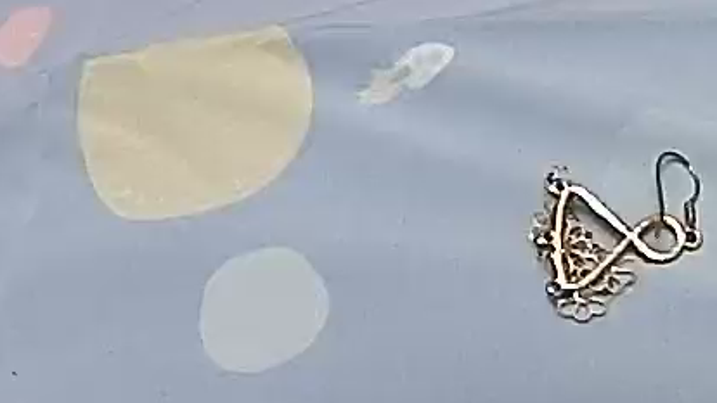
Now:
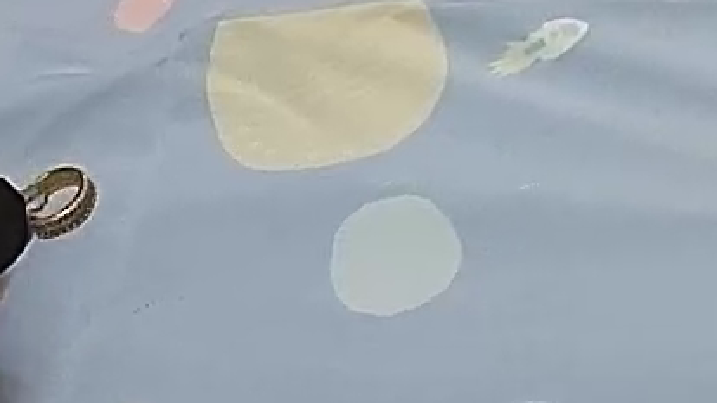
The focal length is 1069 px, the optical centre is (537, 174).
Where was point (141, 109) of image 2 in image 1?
[15, 156]
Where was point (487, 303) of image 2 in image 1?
[354, 358]
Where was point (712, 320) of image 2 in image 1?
[580, 373]
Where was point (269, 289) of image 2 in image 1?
[142, 347]
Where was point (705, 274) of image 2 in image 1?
[573, 322]
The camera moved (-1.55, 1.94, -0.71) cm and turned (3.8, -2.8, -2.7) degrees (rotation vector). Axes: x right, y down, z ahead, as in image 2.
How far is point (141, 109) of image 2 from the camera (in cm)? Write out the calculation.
Match in image 1: (15, 156)
Lens distortion: too large to triangulate
Depth ≈ 22.9 cm
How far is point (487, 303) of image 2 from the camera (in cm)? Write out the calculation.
Match in image 1: (354, 358)
Lens distortion: small
With the camera's turn undone = (354, 358) rotated by (-3.8, 2.8, 2.7) degrees = (395, 423)
Parallax in y = 423 - 303 = 120 px
Pixels from centre = 423 - 174 = 249 px
Depth = (focal length × move down - pixels from centre × move ahead) / parallax = (1069 × 1.94 - 249 × (-0.71)) / 120 = (2073.86 - (-176.79)) / 120 = 2250.65 / 120 = 18.8 cm
